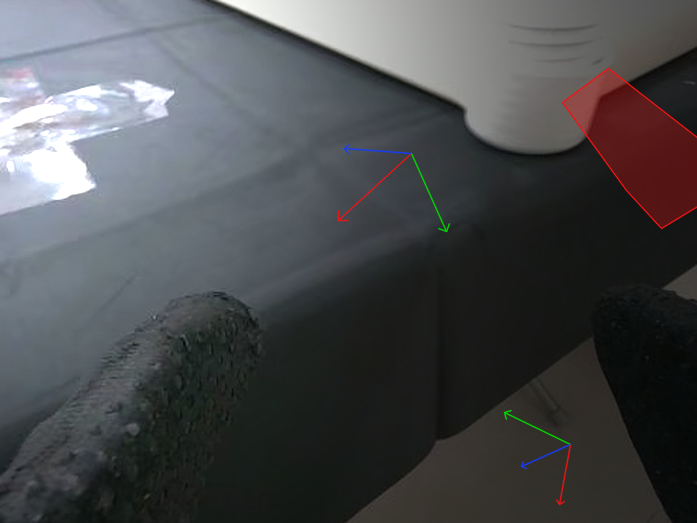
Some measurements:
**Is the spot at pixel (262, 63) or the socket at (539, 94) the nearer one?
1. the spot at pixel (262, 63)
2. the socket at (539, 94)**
2

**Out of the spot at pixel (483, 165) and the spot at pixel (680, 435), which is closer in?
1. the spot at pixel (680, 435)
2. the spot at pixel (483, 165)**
1

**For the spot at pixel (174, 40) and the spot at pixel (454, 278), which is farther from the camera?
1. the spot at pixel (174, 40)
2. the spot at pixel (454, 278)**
1

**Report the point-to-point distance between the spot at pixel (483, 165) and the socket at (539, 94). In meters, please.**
0.04 m

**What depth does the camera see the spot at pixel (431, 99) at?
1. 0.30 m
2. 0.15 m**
1

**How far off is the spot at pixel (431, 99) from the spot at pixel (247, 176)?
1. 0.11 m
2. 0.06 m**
1

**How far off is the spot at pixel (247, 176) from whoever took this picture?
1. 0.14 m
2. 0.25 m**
2

